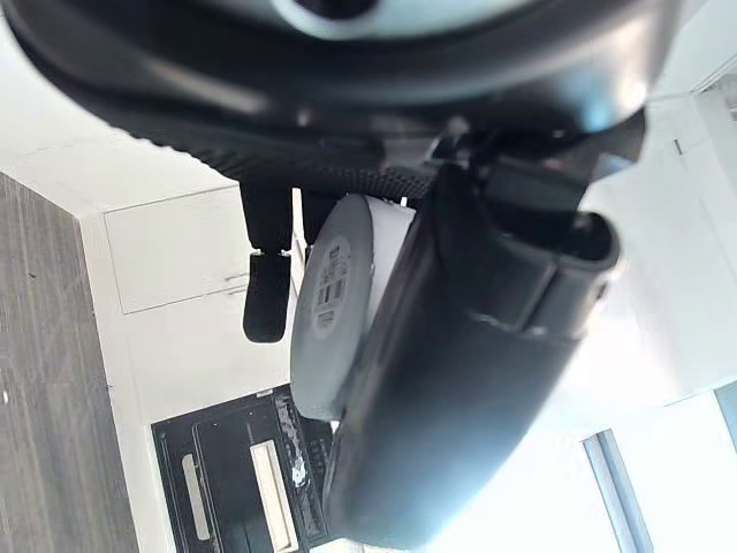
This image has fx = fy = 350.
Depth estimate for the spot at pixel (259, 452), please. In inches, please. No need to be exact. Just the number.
52
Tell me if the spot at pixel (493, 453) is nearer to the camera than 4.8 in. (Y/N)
Y
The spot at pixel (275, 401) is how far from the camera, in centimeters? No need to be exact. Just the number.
137
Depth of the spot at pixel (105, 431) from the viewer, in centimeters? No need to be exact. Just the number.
123
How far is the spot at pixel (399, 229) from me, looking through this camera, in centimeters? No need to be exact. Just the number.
9
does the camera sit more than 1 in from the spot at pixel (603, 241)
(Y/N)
Y
